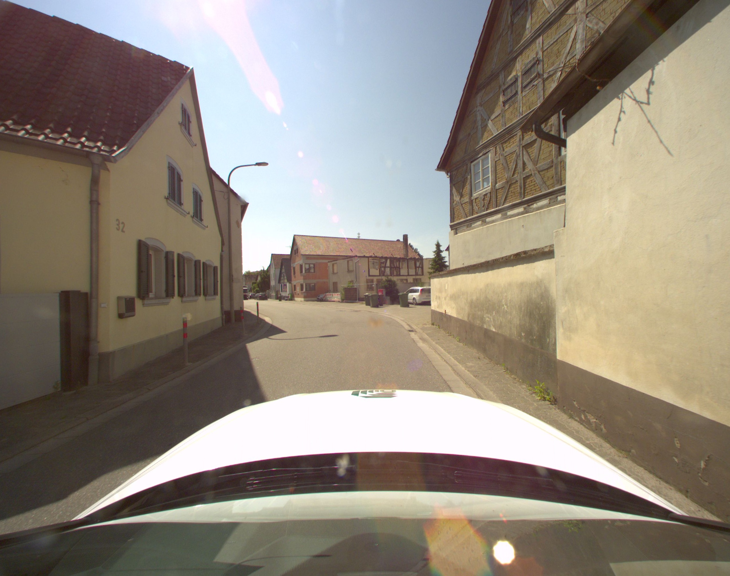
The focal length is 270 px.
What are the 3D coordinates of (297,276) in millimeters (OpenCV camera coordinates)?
(-11743, -1630, 44299)

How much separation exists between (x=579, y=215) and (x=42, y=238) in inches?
298

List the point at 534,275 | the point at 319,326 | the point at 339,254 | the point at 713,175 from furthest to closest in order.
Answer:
the point at 339,254 > the point at 319,326 > the point at 534,275 > the point at 713,175

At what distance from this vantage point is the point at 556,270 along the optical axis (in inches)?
122

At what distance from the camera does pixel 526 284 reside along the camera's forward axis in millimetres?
4011

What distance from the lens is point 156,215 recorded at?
658 cm

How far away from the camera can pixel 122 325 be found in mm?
5224

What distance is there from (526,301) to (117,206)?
7.26 m

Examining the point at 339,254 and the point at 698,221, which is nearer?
the point at 698,221

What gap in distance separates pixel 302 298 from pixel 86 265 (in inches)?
1495

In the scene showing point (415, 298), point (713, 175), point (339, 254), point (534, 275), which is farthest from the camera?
point (339, 254)

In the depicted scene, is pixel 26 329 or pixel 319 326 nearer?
pixel 26 329

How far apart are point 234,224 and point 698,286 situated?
14936 millimetres

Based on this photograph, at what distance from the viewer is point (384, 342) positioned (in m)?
7.55

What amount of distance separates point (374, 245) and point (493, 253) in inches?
1617

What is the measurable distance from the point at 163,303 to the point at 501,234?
9.76 m

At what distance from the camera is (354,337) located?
836 cm

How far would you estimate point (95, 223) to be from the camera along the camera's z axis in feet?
15.8

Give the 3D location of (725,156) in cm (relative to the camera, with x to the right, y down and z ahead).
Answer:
(204, -74, 157)

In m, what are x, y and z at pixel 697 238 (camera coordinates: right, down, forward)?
(2.07, -0.30, 1.73)

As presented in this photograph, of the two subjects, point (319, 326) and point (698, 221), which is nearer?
point (698, 221)

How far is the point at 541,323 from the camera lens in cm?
360

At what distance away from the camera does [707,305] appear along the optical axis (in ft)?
5.51
